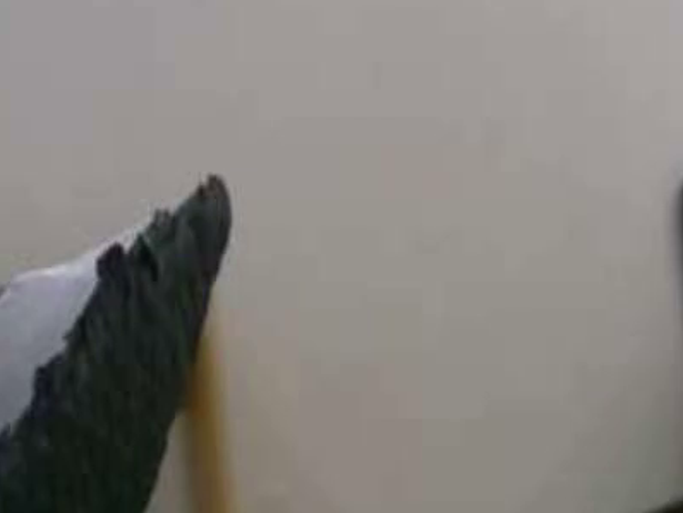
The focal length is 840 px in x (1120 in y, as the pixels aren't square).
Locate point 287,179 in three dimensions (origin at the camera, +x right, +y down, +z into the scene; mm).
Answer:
(-125, -149, 2197)

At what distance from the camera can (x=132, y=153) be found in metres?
2.089

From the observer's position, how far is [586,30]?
248.0 cm

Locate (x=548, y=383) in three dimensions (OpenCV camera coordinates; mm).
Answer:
(606, 280, 2382)

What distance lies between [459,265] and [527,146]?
348mm

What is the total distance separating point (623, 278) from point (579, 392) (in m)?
0.308

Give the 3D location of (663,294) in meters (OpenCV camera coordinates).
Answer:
(1.018, 0.093, 2.517)

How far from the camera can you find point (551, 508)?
2356 millimetres

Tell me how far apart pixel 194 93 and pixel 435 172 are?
648mm

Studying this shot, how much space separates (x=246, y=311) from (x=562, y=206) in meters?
0.947

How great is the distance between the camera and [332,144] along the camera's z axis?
7.327 feet

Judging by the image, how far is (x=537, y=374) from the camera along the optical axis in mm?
2377

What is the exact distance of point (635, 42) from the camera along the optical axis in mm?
2535

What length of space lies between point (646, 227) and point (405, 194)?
81.0 centimetres

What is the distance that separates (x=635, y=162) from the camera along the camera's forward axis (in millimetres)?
2515

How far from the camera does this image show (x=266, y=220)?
2.178 meters

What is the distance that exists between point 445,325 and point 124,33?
3.208ft

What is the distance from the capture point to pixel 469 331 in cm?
232.0
